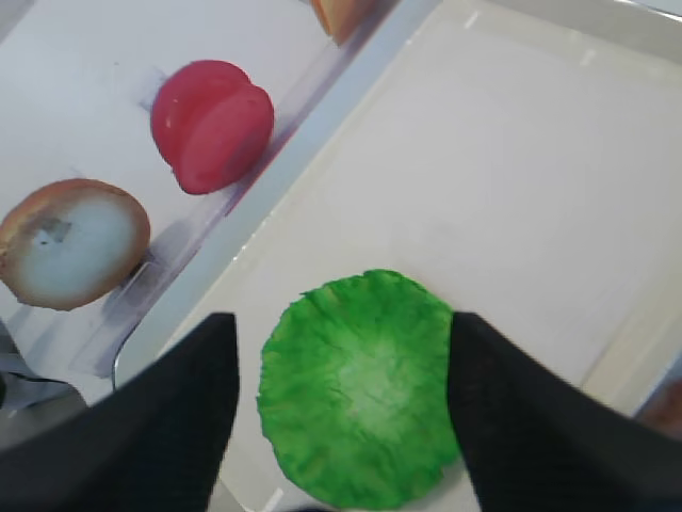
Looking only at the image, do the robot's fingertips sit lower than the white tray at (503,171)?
Yes.
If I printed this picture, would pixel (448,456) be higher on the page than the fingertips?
No.
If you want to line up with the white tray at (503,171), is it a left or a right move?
Right.
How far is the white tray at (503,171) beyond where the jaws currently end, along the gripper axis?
0.197 metres.
